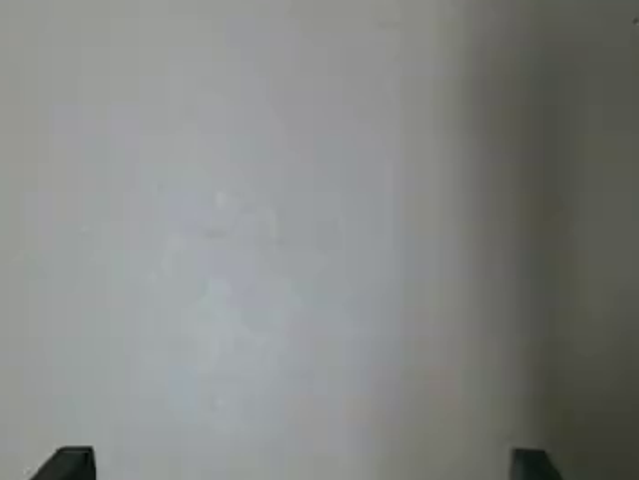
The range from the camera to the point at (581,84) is 53.5 centimetres.
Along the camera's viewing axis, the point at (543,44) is 53.1 centimetres out.
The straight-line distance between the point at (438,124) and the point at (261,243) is 17.3 centimetres.
